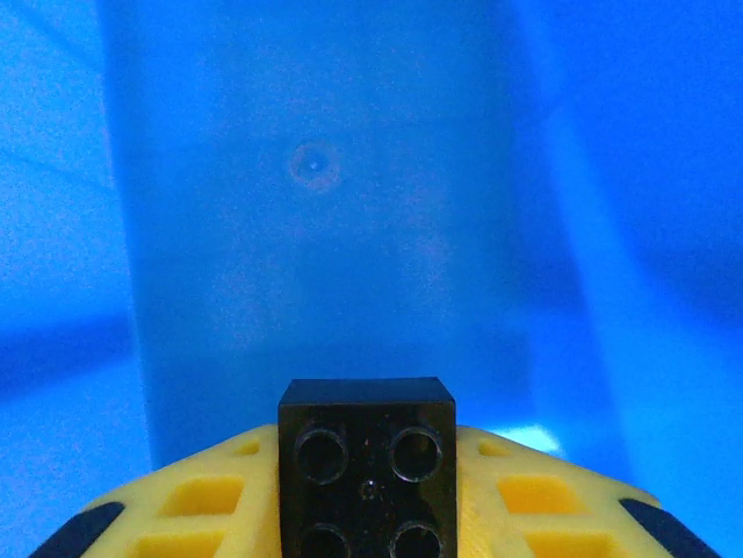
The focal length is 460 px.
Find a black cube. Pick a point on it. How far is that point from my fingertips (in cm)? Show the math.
Where the fingertips would meet: pixel (368, 453), depth ~ 9.3 cm
Black cube: pixel (366, 460), depth ~ 7.3 cm
Forward = object depth - fingertip depth = 7.3 - 9.3 = -2.0 cm
Right of the fingertips ~ -0.1 cm
Down from the fingertips ~ -0.6 cm
Total distance = sqrt(forward**2 + right**2 + down**2) = sqrt((-2.0)**2 + (-0.1)**2 + (-0.6)**2) = 2.1 cm
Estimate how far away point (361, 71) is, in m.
0.148
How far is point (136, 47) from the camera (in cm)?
14.4
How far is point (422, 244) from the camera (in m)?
0.148
